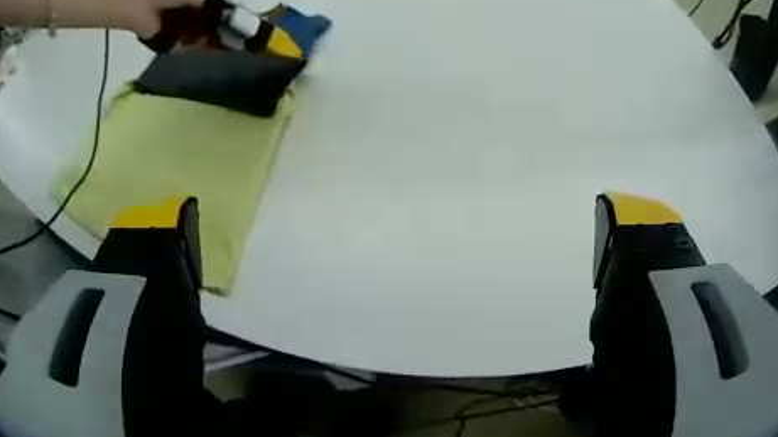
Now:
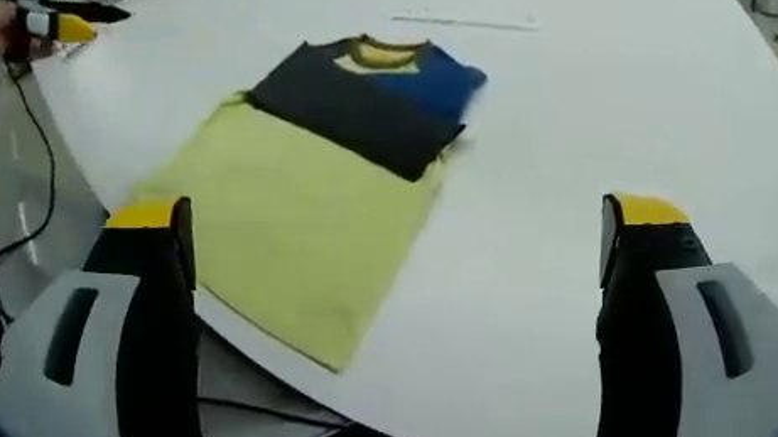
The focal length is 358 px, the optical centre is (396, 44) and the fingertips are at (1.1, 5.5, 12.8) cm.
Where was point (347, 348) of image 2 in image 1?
[228, 272]
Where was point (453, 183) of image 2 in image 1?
[303, 113]
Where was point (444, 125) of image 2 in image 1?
[291, 67]
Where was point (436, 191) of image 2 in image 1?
[287, 122]
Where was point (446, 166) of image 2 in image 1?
[295, 99]
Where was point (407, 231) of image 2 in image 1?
[266, 160]
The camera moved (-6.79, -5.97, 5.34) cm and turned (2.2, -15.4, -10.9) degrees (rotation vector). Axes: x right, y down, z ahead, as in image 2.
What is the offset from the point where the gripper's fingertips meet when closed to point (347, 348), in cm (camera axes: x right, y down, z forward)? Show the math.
In image 1: (228, 272)
Lens distortion: too large to triangulate
Depth ~ 19.8 cm
Right of the camera ~ -3.8 cm
Down from the camera ~ 23.3 cm
From the fingertips = (right, down, depth) - fingertips = (-3.8, 23.3, 19.8) - (1.1, 5.5, 12.8) = (-4.9, 17.8, 7.0) cm
Between the fingers? no
